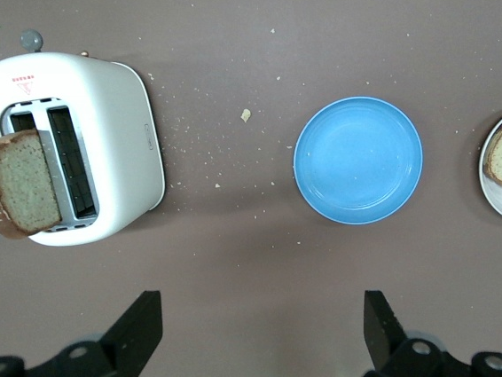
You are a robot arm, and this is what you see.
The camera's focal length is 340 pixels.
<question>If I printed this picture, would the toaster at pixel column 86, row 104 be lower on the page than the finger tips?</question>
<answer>No.</answer>
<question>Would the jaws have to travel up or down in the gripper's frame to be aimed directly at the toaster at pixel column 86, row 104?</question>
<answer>It's up in the gripper's frame.</answer>
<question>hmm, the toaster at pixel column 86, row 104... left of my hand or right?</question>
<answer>The answer is left.</answer>
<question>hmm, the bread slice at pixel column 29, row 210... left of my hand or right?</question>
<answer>The answer is left.</answer>
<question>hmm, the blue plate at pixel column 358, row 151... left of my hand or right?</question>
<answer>The answer is right.</answer>
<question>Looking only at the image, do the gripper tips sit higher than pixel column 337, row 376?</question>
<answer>Yes.</answer>
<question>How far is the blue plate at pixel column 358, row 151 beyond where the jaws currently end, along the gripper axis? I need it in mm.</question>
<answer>Close to 386 mm.</answer>
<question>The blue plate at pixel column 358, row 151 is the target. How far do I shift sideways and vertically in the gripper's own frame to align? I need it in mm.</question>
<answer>Move 125 mm right and 55 mm up.</answer>
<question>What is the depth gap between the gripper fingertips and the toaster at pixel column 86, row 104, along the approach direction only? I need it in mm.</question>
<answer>Around 222 mm forward.</answer>
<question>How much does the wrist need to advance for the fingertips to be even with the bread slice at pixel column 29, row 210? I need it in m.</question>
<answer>Roughly 0.191 m ahead of the tips.</answer>
